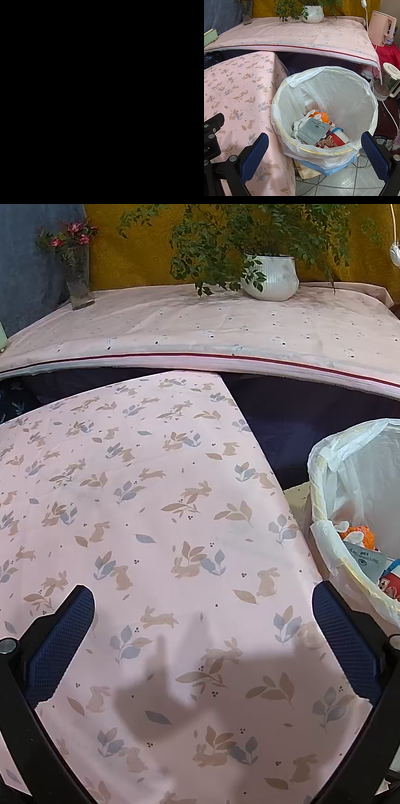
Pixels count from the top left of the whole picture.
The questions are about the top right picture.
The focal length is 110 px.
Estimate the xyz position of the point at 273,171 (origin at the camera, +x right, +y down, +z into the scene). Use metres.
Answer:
(-0.057, 0.132, 0.174)

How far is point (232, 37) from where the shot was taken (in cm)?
65.9

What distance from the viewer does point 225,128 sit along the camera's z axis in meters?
0.234

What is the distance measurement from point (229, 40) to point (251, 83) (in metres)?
0.499

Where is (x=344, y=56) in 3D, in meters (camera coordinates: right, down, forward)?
(0.149, -0.153, 0.377)

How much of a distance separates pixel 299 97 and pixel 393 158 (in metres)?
0.311

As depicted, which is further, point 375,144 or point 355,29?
point 355,29

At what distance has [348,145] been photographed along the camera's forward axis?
7.09 inches

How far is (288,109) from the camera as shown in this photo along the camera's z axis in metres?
0.325

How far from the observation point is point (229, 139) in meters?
0.215

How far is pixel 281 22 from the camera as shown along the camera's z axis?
0.742m

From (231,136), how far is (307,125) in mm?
235

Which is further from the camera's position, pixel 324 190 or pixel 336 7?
pixel 336 7

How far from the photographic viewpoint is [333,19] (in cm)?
77.6

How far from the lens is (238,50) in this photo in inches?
21.09

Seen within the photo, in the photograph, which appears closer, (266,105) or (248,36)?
(266,105)

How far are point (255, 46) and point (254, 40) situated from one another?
4.5 centimetres

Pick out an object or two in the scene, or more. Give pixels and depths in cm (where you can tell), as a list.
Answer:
- flower vase [246,12]
- red-and-white cup [337,137]: 34.8 cm
- white plant pot [312,13]: 60.8 cm
- pink rabbit-print cloth [227,92]: 31.6 cm
- tiled floor [342,185]: 65.7 cm
- orange wrapper [322,116]: 40.0 cm
